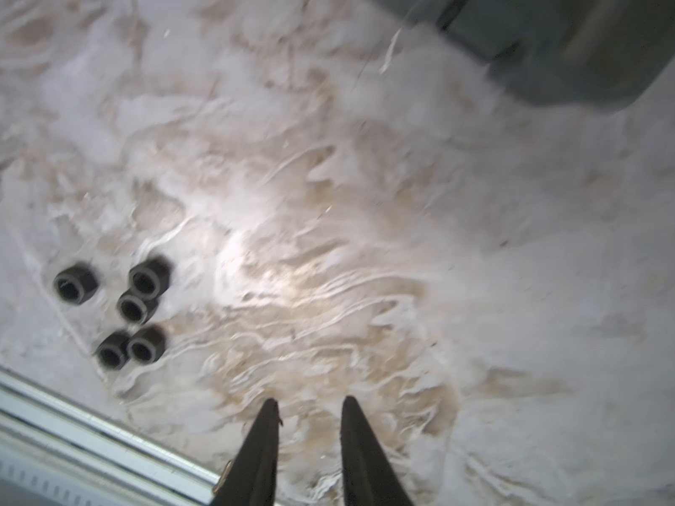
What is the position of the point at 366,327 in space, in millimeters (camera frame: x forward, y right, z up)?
(187, 18, -45)

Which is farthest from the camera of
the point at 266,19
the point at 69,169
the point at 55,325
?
the point at 55,325

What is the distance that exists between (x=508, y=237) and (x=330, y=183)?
0.10m

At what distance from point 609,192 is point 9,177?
0.34 m

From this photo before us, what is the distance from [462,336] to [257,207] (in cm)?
14.7

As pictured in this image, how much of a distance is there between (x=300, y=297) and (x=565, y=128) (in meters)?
0.16

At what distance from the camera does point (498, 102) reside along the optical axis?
0.476ft

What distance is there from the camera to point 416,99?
144 millimetres

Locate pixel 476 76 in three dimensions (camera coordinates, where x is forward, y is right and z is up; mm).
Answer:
(141, 64, 78)

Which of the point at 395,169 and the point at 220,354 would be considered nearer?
the point at 395,169

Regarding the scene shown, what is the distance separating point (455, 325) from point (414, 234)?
0.06m

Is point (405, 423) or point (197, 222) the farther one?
point (405, 423)

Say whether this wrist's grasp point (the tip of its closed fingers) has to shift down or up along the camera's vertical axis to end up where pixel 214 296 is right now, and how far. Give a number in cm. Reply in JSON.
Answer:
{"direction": "up", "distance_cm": 2.3}

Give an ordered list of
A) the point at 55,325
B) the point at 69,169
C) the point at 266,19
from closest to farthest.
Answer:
the point at 266,19
the point at 69,169
the point at 55,325

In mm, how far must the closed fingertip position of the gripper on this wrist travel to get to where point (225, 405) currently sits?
151

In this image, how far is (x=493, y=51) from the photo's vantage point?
0.349 feet

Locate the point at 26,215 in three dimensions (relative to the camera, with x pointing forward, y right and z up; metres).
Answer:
(0.162, -0.199, 0.023)

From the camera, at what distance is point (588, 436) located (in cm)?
21.2

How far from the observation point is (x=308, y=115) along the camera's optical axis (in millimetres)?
146

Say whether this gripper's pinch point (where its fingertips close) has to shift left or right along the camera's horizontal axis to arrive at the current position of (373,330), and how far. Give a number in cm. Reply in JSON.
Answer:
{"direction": "right", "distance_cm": 3.2}

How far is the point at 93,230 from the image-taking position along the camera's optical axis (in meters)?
0.17

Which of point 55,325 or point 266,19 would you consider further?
point 55,325

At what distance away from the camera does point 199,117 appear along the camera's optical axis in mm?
145

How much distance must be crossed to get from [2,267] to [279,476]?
254 mm

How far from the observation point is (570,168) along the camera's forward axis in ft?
0.51

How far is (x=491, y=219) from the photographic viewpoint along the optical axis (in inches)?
6.45

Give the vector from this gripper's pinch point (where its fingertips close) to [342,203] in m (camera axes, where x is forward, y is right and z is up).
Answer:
(0.067, 0.013, 0.076)
